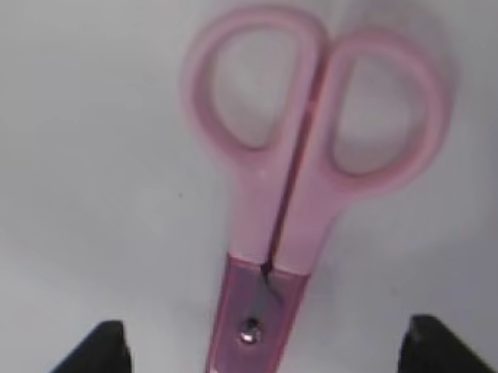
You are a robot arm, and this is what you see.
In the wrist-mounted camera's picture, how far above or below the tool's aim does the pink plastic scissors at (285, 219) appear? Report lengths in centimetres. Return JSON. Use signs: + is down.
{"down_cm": -0.4}
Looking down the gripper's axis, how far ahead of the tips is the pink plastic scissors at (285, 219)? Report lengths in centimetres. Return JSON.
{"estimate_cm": 3.8}
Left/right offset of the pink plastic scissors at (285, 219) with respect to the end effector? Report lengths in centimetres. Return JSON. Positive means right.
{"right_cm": 0.6}
